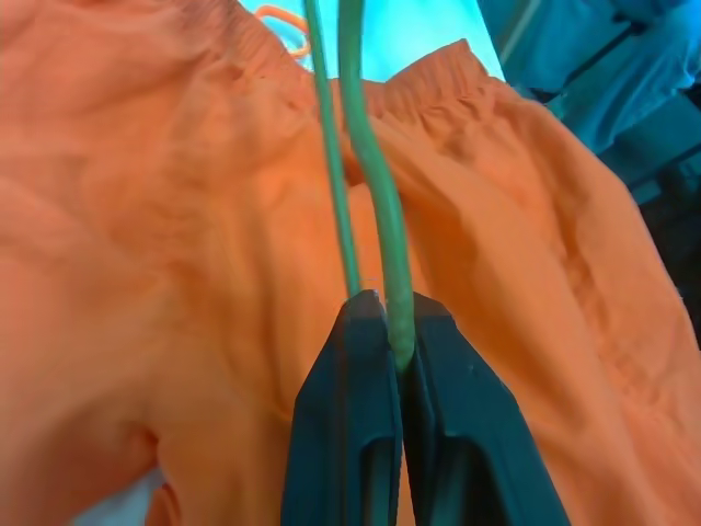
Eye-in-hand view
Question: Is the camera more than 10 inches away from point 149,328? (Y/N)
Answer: N

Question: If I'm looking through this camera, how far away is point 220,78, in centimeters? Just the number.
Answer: 19.7

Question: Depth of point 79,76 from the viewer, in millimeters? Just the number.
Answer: 173

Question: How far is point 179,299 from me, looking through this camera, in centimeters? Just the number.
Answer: 14.8

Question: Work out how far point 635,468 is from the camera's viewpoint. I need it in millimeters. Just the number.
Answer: 137

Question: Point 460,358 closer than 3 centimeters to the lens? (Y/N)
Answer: N

